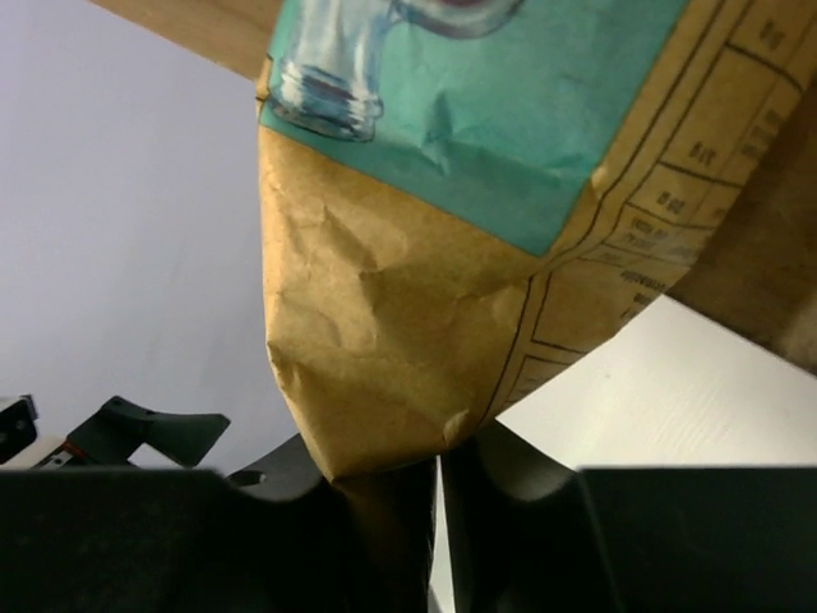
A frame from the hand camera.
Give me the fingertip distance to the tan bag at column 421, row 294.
8.5 centimeters.

